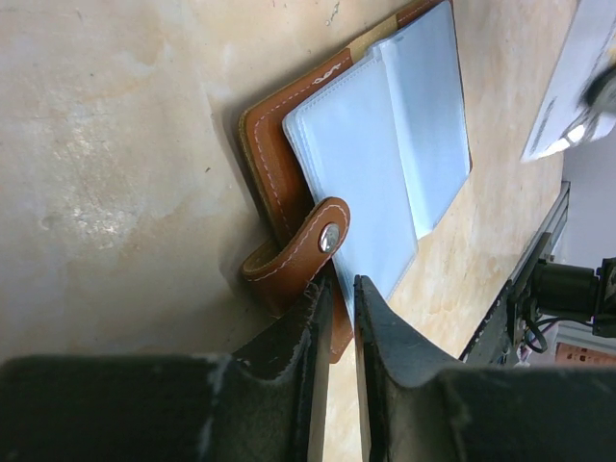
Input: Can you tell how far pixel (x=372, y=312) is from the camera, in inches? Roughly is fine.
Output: Approximately 4 inches.
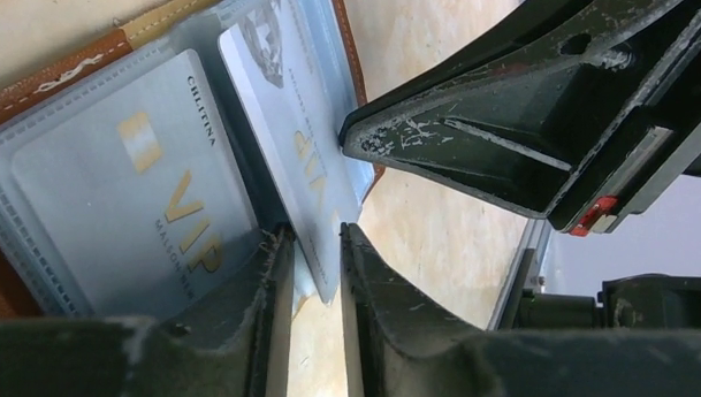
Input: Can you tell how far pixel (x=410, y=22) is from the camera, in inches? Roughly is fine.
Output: Approximately 11 inches.
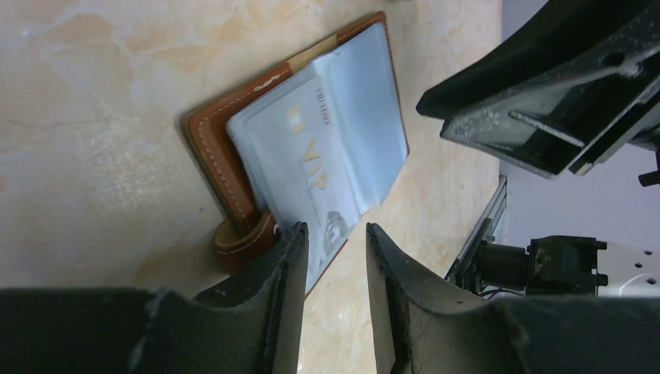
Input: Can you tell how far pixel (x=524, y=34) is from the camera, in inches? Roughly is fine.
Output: Approximately 7 inches.
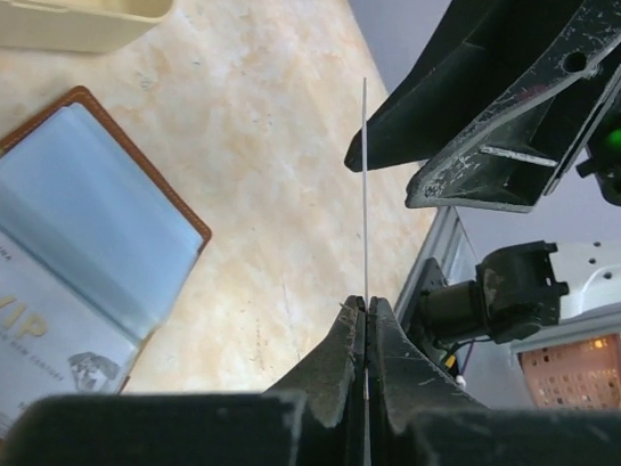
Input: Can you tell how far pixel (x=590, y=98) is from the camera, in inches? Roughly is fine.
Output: Approximately 7 inches.
